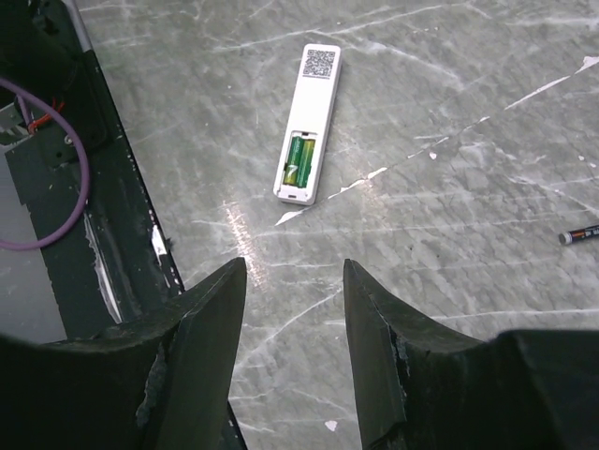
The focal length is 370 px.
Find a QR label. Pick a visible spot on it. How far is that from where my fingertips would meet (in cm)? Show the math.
Where the fingertips would meet: pixel (293, 268), depth ~ 14.9 cm
QR label: pixel (319, 61), depth ~ 33.5 cm
Forward = object depth - fingertip depth = 33.5 - 14.9 = 18.6 cm
Right of the fingertips ~ 1.7 cm
Down from the fingertips ~ -16.6 cm
Total distance = sqrt(forward**2 + right**2 + down**2) = sqrt(18.6**2 + 1.7**2 + (-16.6)**2) = 25.0 cm
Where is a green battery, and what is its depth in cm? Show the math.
Position in the image: (290, 178)
Opposite edges: (289, 184), (298, 137)
Size in pixels = sqrt((298 - 289)**2 + (184 - 137)**2) = 48 px
Real size ~ 4.3 cm
Distance = focal length * real size / size in pixels = 370 * 4.3 / 48 = 33.1 cm
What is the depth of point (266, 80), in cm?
36.4
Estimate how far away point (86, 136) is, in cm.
37.2
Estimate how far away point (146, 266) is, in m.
0.344
